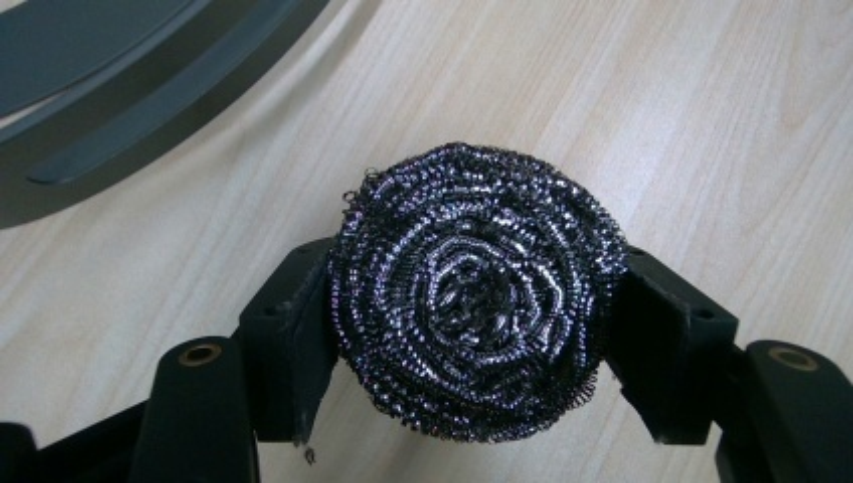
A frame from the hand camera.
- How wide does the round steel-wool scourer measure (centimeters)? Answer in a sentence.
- From the image, the width of the round steel-wool scourer is estimated at 5.4 cm.
